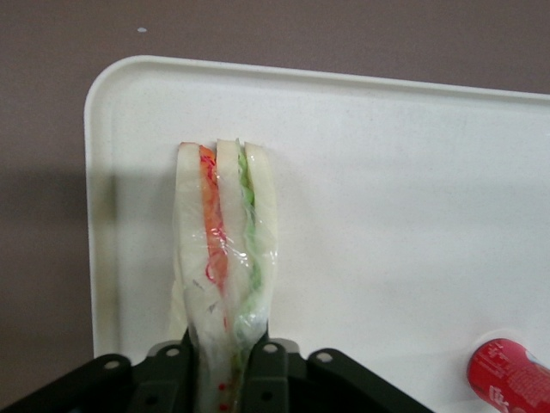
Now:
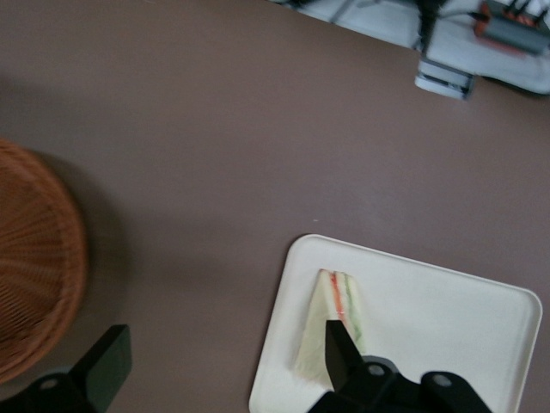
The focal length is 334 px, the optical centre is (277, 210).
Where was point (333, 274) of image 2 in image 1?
[211, 147]
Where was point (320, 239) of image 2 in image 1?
[161, 69]
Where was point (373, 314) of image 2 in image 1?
[322, 219]
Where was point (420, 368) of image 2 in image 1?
[434, 303]
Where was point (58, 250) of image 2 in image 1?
out of view
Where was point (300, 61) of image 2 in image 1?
out of view
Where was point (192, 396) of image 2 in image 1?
out of view
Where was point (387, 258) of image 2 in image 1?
[330, 90]
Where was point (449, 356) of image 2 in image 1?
[486, 269]
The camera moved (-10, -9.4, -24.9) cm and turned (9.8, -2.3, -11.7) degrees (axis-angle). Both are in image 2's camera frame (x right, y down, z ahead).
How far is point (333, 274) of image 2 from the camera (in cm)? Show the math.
Match in image 1: (211, 147)
Lens distortion: small
With the camera's turn undone = (211, 147) rotated by (-9.8, 2.3, 11.7) degrees = (234, 194)
Shift in x = 234 − 333 = -99 px
Pixels from centre = 234 − 277 = -43 px
Depth = (focal length × move right − pixels from centre × move ahead) / shift = (334 × (-10) − (-43) × (-24.9)) / (-99) = (-3340 − 1070.7) / (-99) = -4410.7 / (-99) = 44.6 cm
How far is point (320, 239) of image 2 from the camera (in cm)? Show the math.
Match in image 1: (161, 69)
Lens distortion: small
With the camera's turn undone = (161, 69) rotated by (-9.8, 2.3, 11.7) degrees = (205, 116)
Shift in y = 116 − 239 = -123 px
Pixels from centre = 116 − 210 = -94 px
Depth = (focal length × move down − pixels from centre × move ahead) / shift = (334 × (-9.4) − (-94) × (-24.9)) / (-123) = (-3139.6 − 2340.6) / (-123) = -5480.2 / (-123) = 44.6 cm
